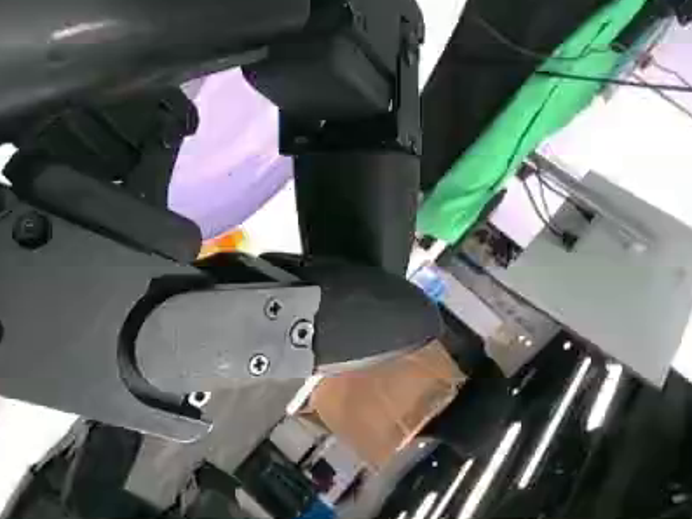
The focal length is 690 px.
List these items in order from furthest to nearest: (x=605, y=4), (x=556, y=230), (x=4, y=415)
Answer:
(x=556, y=230) > (x=605, y=4) > (x=4, y=415)

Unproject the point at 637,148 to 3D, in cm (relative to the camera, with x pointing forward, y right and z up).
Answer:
(203.4, 85.7, 32.9)

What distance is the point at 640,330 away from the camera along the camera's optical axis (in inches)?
52.41

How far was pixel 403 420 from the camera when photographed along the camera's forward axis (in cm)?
154.2

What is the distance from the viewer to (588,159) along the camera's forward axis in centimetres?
212.7

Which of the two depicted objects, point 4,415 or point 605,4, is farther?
point 605,4

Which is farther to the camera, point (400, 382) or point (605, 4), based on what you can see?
point (400, 382)

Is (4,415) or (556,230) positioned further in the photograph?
(556,230)

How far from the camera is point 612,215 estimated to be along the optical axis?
1.501 meters

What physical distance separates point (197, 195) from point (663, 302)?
121.7 cm

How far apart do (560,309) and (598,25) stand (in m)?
0.679

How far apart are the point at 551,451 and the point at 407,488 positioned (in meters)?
1.615

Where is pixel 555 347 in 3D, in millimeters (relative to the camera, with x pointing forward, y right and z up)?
(6146, 1826, -768)

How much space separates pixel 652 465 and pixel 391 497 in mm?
2843

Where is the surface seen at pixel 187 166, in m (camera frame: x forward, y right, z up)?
(0.389, -0.091, 0.054)

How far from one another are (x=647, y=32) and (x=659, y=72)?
0.813 m

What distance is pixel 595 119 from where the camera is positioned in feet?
6.735

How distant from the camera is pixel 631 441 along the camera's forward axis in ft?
14.886

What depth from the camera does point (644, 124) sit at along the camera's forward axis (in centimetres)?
198.6

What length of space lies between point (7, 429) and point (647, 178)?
200.5 centimetres

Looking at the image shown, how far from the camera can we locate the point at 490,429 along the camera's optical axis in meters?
2.208

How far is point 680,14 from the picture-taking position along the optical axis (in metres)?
1.194

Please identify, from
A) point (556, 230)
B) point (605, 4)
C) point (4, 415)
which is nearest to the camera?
point (4, 415)
